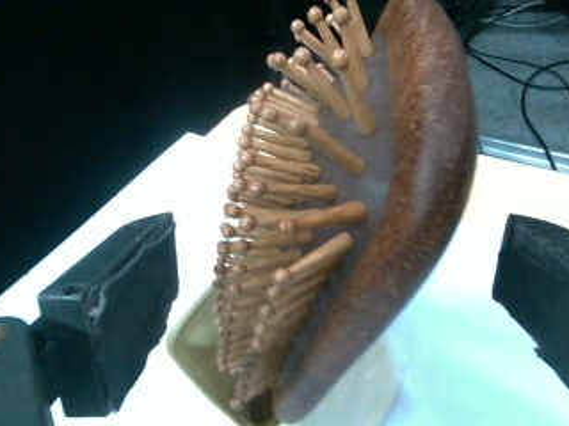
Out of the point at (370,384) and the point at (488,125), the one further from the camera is the point at (488,125).
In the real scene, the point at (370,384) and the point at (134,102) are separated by 1191 mm, point to point.
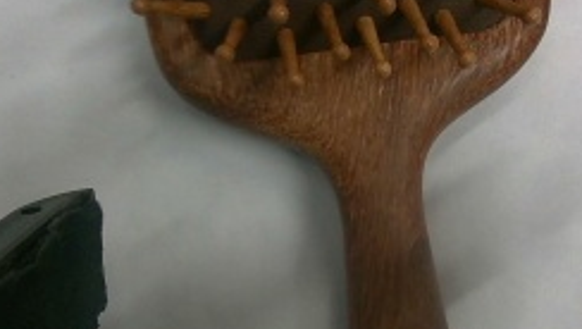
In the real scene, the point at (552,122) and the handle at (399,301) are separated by 64 mm, point to point.
